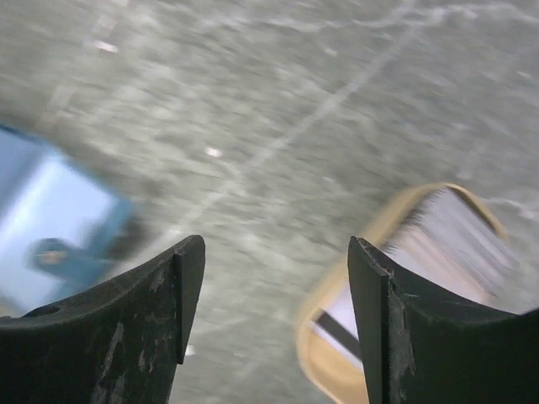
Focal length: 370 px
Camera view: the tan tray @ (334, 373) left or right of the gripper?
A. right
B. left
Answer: A. right
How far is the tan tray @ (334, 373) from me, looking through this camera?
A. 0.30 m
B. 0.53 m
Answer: A. 0.30 m
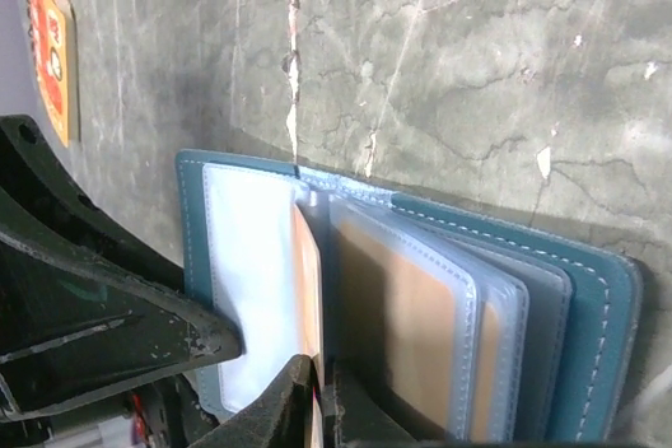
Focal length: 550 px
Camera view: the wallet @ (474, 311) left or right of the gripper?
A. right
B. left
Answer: A. right
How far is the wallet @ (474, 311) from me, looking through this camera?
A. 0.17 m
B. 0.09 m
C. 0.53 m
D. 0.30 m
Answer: B. 0.09 m
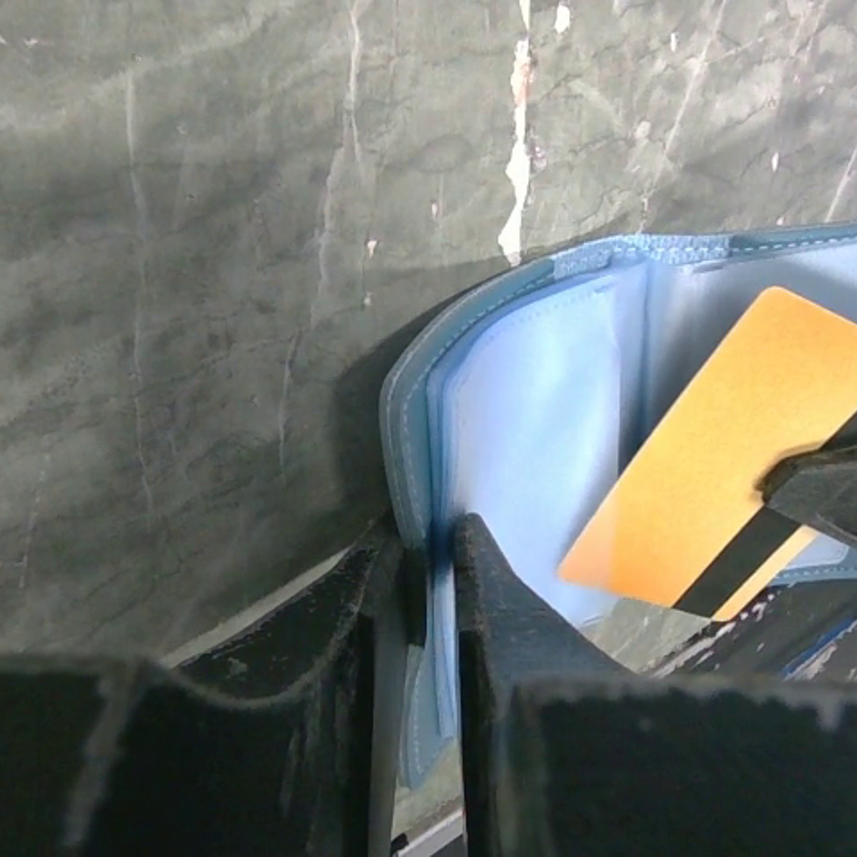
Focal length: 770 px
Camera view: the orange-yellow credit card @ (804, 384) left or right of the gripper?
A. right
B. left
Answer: A. right
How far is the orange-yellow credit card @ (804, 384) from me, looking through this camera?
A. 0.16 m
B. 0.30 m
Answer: A. 0.16 m
